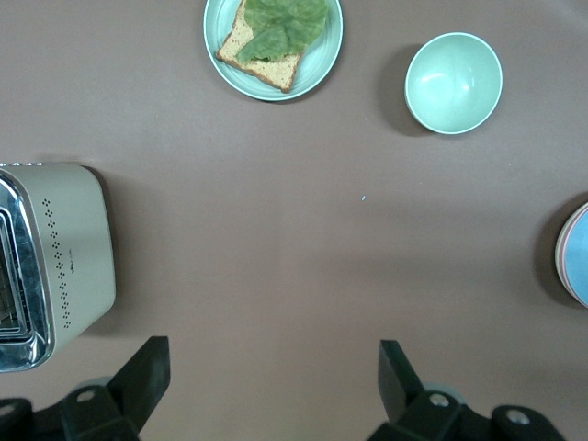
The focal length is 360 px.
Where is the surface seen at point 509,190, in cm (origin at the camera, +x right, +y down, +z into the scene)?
(34.1, -5.4, 56.7)

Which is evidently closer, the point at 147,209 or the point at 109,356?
the point at 147,209

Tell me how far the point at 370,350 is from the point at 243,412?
254 mm

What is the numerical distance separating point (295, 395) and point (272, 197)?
353mm

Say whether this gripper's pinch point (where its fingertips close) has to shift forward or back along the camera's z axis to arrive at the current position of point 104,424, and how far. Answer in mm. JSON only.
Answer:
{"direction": "back", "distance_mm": 77}

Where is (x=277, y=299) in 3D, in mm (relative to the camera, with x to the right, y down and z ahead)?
(-33, 125, 598)

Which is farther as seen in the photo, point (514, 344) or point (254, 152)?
point (514, 344)

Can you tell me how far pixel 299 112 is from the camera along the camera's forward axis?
1.798 feet

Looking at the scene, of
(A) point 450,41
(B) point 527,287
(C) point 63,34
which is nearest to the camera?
(A) point 450,41

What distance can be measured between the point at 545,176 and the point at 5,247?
751 mm

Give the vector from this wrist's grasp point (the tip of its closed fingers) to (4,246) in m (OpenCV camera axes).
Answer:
(-0.322, -0.037, 0.237)

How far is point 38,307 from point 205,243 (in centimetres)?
23.6

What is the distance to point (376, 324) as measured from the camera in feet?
1.984

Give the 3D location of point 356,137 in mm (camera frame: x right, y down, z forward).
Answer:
(94, -136, 555)

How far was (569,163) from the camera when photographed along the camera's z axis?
22.01 inches

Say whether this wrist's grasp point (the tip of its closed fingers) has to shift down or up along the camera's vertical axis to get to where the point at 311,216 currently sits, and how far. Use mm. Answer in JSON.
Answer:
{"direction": "up", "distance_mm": 75}

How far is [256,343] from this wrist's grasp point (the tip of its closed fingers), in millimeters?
472

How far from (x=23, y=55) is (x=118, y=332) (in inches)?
18.05

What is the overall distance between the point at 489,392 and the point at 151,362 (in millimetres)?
677

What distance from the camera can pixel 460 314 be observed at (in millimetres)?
601

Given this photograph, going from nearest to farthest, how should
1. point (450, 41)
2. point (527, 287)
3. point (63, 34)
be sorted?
point (450, 41) < point (63, 34) < point (527, 287)

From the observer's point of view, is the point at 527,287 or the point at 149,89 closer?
the point at 149,89

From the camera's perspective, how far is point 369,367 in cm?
61.7

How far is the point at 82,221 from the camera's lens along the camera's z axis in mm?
483

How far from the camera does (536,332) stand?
605 mm

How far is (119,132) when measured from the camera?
0.553m

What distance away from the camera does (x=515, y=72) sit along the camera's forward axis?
0.537 metres
